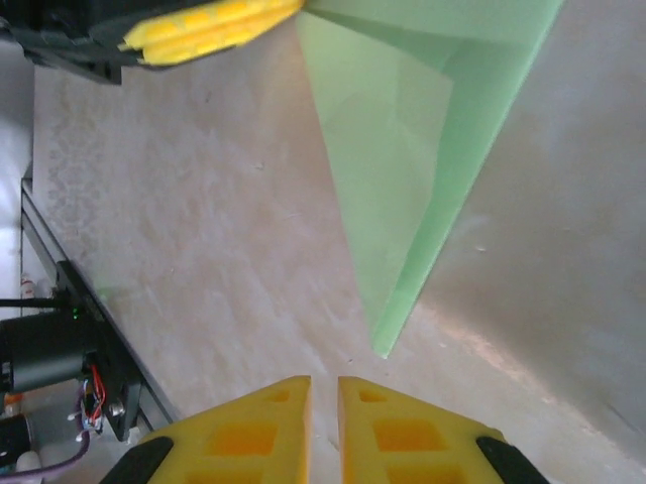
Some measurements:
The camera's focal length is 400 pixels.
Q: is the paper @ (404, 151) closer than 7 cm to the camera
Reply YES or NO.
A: NO.
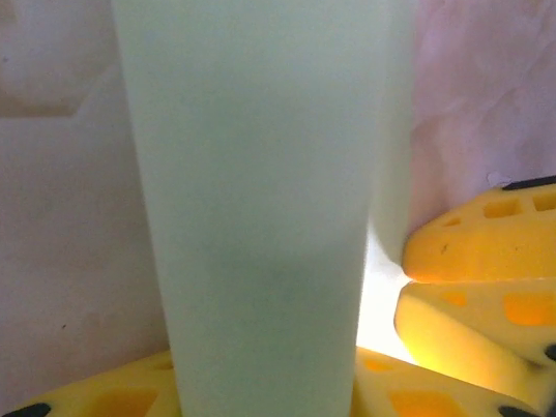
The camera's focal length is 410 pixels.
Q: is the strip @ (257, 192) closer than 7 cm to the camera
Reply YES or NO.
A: YES.
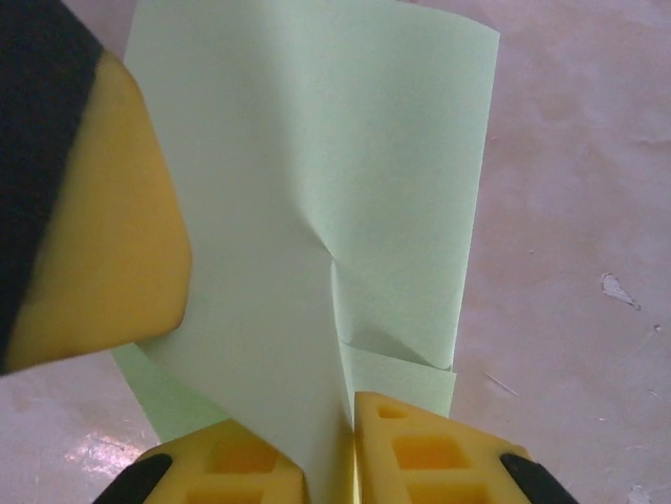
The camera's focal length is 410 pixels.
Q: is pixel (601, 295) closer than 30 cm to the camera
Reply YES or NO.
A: YES.
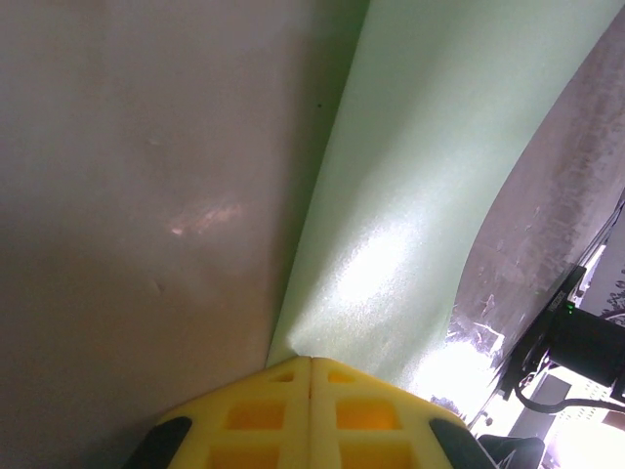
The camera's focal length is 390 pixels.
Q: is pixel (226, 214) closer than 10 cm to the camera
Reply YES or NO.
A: YES.
